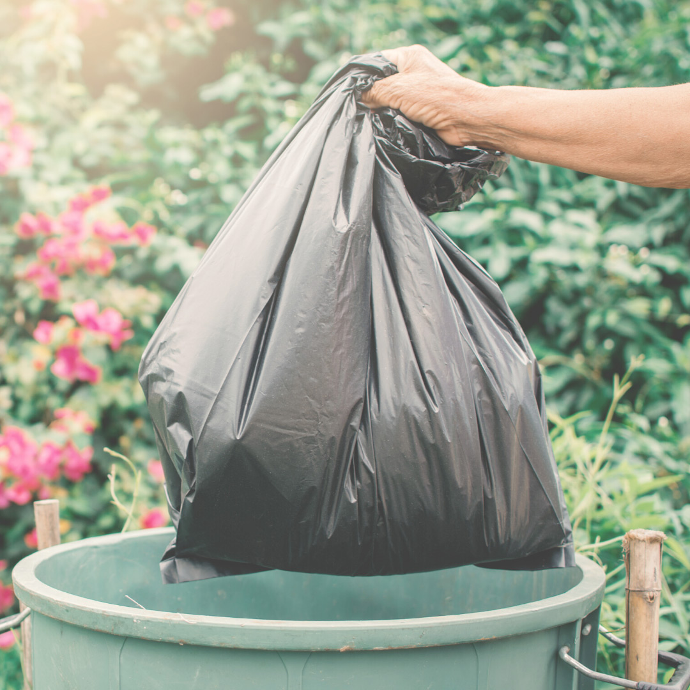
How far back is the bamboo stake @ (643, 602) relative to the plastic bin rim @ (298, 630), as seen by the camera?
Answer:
19.8 cm
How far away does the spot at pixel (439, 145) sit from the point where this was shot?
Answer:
119.6 cm
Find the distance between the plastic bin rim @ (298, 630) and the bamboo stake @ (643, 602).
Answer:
43.2 cm
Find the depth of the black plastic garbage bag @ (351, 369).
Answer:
106.4 cm
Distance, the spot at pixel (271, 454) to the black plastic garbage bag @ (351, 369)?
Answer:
12.1 cm
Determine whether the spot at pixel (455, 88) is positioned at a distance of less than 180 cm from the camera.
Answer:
yep
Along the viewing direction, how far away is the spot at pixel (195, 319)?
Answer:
110.0 cm
